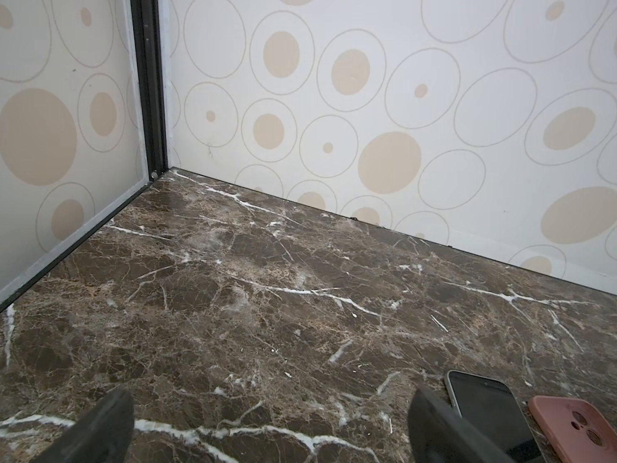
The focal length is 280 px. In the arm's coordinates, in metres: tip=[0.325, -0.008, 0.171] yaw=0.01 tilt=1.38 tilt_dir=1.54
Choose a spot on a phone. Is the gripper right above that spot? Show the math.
Phone: pixel (483, 399)
Where the gripper would land: below the picture
Offset right in the picture ≈ 0.258 m
Offset up in the picture ≈ 0.090 m
Picture right, in the arm's axes = (cos(yaw), sin(yaw)) = (cos(0.01), sin(0.01)) = (1.000, 0.010)
Picture up, in the arm's axes = (-sin(yaw), cos(yaw)) = (-0.010, 1.000)
Move = offset right × picture right + offset up × picture up = 0.258 × (1.000, 0.010) + 0.090 × (-0.010, 1.000) = (0.257, 0.093) m
Goal = tip + move = (0.325, -0.008) + (0.257, 0.093) = (0.582, 0.085) m
Distance to move = √(0.257² + 0.093²) = 0.273 m
Lined up (within 0.02 m)? 0.273 ≥ 0.02, so no
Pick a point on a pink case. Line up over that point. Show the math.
Pink case: pixel (572, 422)
Where the gripper would land: below the picture
Offset right in the picture ≈ 0.360 m
Offset up in the picture ≈ 0.079 m
Picture right, in the arm's axes = (cos(yaw), sin(yaw)) = (cos(0.01), sin(0.01)) = (1.000, 0.010)
Picture up, in the arm's axes = (-sin(yaw), cos(yaw)) = (-0.010, 1.000)
Move = offset right × picture right + offset up × picture up = 0.360 × (1.000, 0.010) + 0.079 × (-0.010, 1.000) = (0.359, 0.083) m
Goal = tip + move = (0.325, -0.008) + (0.359, 0.083) = (0.684, 0.075) m
Distance to move = √(0.359² + 0.083²) = 0.368 m
Lined up before the move (within 0.02 m)? 0.368 ≥ 0.02, so no
